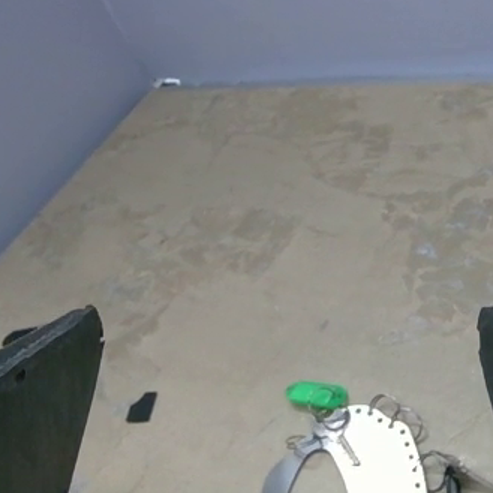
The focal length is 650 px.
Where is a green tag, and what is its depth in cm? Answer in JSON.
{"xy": [315, 396], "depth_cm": 48.6}
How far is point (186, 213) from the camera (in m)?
0.727
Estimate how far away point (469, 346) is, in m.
0.478
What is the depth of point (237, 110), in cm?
85.4
